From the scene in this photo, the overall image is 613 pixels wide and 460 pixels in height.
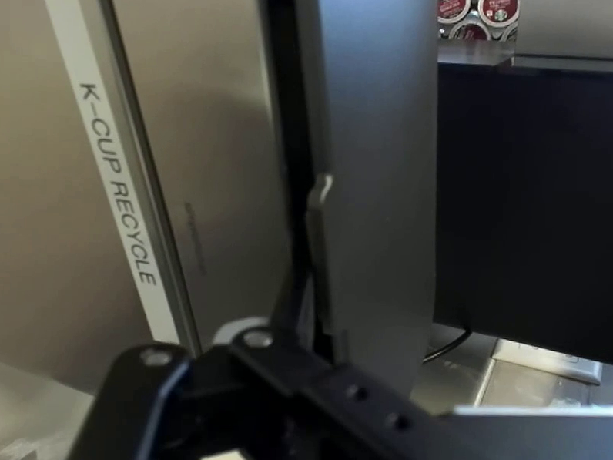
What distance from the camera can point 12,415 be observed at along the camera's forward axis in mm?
342

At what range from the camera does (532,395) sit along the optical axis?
0.599m

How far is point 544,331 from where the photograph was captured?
47.7 cm

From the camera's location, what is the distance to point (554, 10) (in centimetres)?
43.2

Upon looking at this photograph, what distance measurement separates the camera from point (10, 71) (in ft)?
0.572

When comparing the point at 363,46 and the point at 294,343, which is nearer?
the point at 294,343

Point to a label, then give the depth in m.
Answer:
(108, 161), 0.173 m

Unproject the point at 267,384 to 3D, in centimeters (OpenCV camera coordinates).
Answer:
(-0.7, 2.8, 10.3)

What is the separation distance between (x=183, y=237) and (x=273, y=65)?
6.6 centimetres

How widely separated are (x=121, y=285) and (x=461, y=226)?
1.121 feet

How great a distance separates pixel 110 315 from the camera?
21.6 centimetres

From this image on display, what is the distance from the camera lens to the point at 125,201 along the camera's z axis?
0.179m

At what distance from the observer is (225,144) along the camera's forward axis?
0.149m

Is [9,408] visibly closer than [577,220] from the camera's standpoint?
Yes

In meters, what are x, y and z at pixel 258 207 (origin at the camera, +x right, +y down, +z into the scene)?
(-0.013, -0.006, 0.155)

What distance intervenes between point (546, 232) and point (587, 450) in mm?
382

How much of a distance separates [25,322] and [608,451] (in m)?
0.236

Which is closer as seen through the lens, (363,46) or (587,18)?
(363,46)
